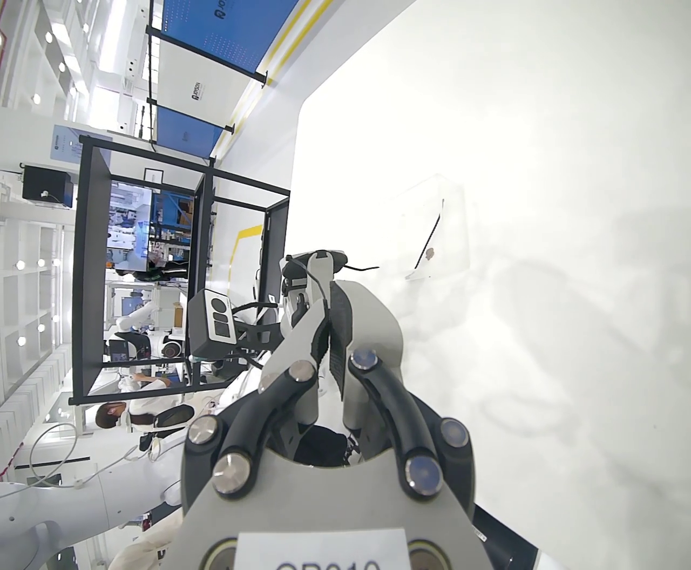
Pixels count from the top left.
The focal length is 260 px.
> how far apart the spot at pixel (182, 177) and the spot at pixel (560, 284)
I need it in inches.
189.5 in
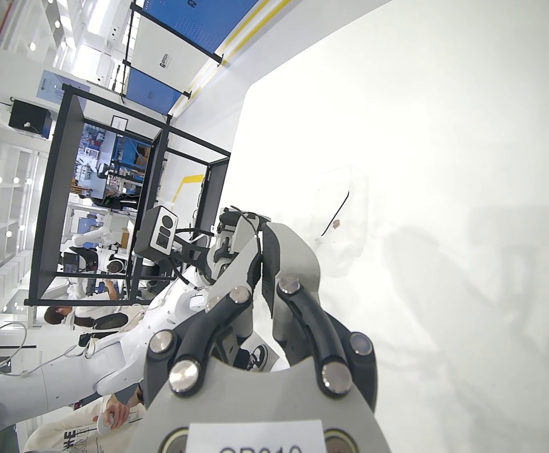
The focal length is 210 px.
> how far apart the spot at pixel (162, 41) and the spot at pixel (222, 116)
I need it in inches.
58.9 in
